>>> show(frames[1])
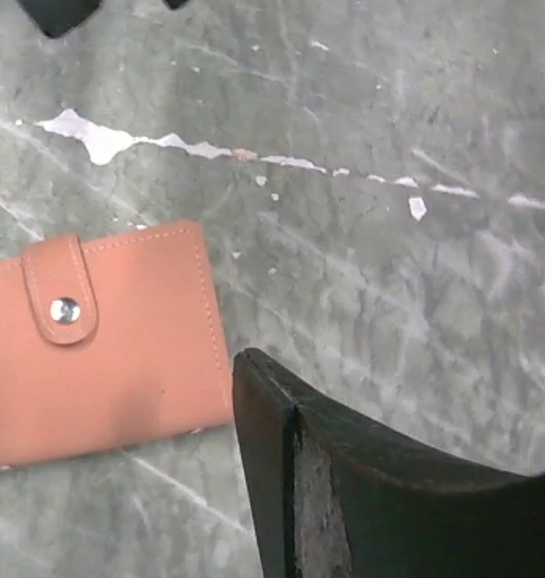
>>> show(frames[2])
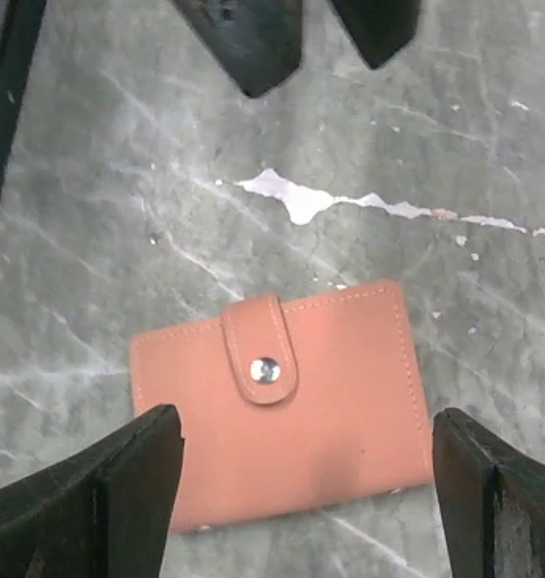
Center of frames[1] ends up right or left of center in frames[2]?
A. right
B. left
A
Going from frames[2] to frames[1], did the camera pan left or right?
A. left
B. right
B
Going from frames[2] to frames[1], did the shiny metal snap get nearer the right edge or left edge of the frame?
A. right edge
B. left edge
B
